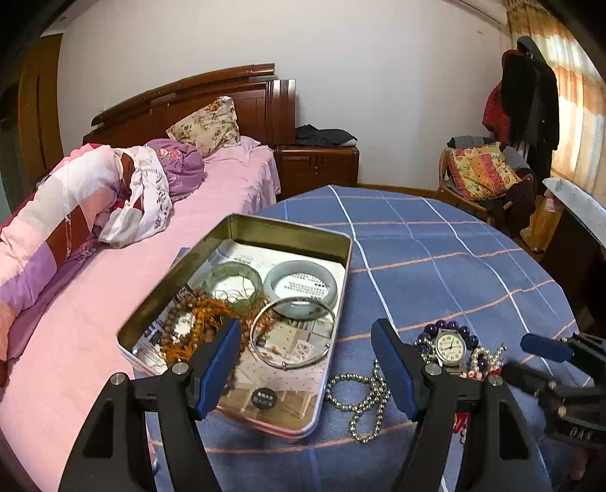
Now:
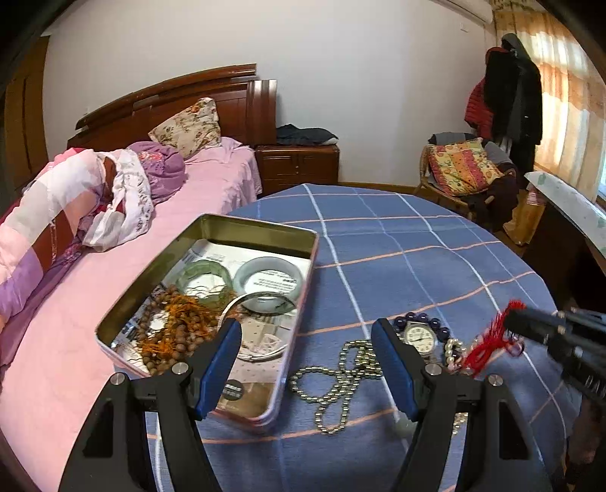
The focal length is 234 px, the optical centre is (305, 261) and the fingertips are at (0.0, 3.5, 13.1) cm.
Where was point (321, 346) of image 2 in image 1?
[355, 353]
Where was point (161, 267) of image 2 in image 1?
[187, 267]
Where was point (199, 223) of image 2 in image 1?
[226, 223]
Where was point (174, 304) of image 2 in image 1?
[202, 307]
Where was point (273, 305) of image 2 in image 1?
[307, 310]
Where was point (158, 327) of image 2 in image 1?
[183, 331]
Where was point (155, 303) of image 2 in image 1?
[180, 306]
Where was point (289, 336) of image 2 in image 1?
[326, 343]
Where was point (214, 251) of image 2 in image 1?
[242, 252]
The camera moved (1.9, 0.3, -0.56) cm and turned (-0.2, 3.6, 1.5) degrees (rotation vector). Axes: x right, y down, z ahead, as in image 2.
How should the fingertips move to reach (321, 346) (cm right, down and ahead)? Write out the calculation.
In image 1: (355, 353)
Lens distortion: too large to triangulate
Estimated depth ≈ 19.6 cm
Right of the camera ≈ 1.4 cm
Down from the camera ≈ 7.5 cm
Offset = (right, down, depth) - fingertips = (1.4, 7.5, 19.6) - (0.0, 3.5, 13.1) = (1.4, 4.0, 6.5) cm
Between the fingers? no
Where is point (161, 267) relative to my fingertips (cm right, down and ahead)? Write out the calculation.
In image 1: (187, 267)
Lens distortion: too large to triangulate
Estimated depth ≈ 20.8 cm
Right of the camera ≈ -14.7 cm
Down from the camera ≈ 0.6 cm
Offset = (right, down, depth) - fingertips = (-14.7, 0.6, 20.8) - (0.0, 3.5, 13.1) = (-14.7, -2.9, 7.7) cm
Between the fingers? no
